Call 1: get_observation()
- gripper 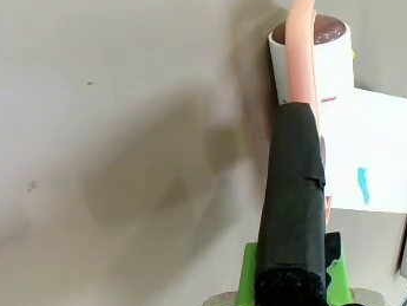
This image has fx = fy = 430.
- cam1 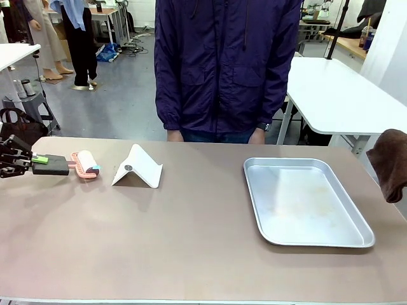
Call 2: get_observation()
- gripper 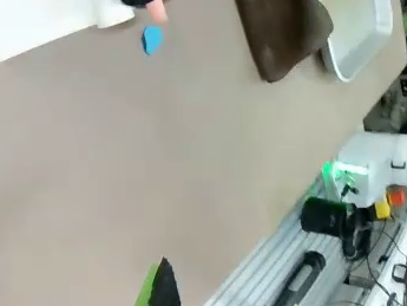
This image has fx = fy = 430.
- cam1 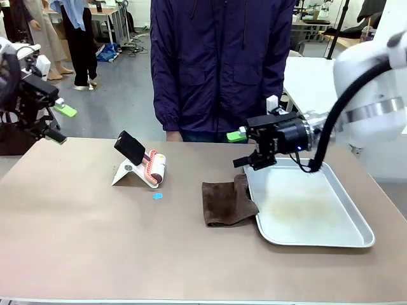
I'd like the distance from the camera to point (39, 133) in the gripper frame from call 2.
329 mm.
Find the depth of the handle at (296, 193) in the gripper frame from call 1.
126 mm.
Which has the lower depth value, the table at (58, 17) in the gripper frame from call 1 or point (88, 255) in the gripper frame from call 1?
The table at (58, 17) in the gripper frame from call 1.
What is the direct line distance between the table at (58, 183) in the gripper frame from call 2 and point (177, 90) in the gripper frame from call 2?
156 mm.
